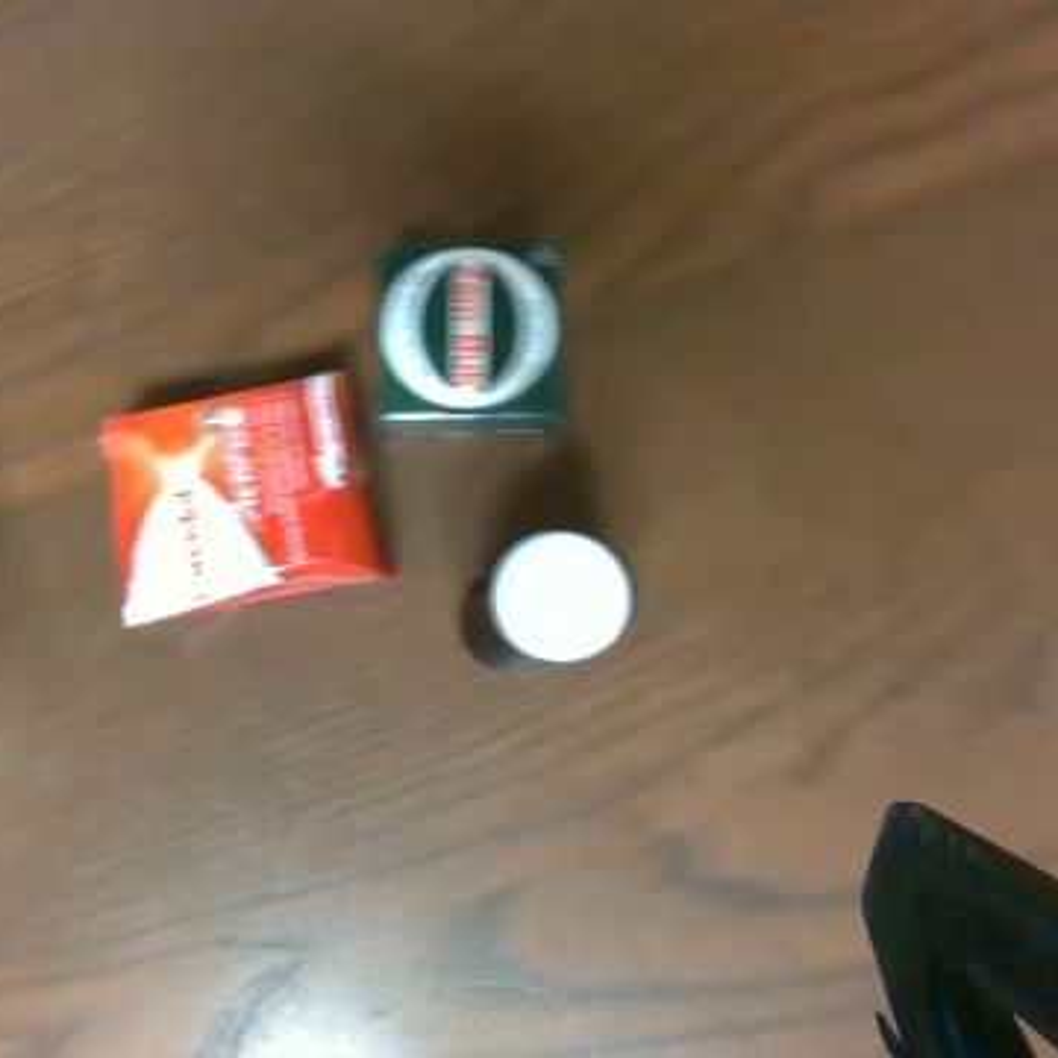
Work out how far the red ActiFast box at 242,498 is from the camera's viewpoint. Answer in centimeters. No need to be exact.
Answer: Measured from the camera, the red ActiFast box at 242,498 is 31cm away.
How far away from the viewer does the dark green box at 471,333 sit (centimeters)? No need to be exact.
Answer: Relative to the camera, the dark green box at 471,333 sits at a depth of 32cm.
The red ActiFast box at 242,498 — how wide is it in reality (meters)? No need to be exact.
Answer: The real width of the red ActiFast box at 242,498 is roughly 0.08m.
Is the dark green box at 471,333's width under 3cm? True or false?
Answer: False
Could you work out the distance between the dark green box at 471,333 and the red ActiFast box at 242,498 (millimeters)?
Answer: The dark green box at 471,333 and the red ActiFast box at 242,498 sit about 93mm from each other.
